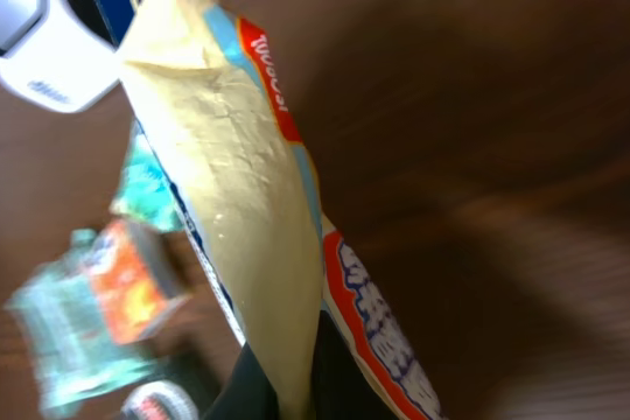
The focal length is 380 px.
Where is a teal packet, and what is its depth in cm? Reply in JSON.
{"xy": [86, 366], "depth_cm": 25.7}
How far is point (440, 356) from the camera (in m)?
0.187
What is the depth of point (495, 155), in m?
0.183
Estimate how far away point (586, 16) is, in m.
0.171
